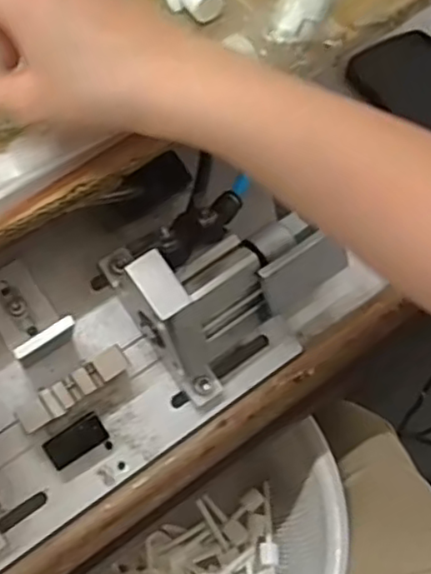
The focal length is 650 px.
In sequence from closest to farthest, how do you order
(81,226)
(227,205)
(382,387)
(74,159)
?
(74,159) < (227,205) < (81,226) < (382,387)

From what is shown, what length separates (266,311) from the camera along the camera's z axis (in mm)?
392

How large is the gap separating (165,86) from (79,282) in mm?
180

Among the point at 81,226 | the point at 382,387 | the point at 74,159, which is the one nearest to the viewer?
the point at 74,159

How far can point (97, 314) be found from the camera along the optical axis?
0.410 meters

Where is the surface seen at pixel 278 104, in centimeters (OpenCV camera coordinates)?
(2.5, -7.3, 27.0)

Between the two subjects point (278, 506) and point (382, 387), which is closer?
point (278, 506)

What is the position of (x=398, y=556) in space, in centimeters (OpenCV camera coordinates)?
(14.7, 21.9, 53.3)

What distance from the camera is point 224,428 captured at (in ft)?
1.367

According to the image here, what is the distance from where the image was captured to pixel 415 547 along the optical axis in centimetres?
54.6

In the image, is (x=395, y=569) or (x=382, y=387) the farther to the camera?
(x=382, y=387)

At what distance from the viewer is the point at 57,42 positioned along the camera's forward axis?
26.1 cm

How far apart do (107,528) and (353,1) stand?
0.343 meters

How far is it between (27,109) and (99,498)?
0.753 ft

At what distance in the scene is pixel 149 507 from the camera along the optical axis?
410mm

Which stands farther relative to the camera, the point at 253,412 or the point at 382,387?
the point at 382,387

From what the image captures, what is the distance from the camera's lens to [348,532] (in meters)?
0.556

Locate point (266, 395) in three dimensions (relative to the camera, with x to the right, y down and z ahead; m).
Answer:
(0.033, 0.071, 0.428)

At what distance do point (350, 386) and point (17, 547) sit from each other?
814mm

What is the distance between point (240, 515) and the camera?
25.98 inches

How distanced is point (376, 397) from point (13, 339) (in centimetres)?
82.6

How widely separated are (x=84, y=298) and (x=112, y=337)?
0.031 metres

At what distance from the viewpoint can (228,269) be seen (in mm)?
367
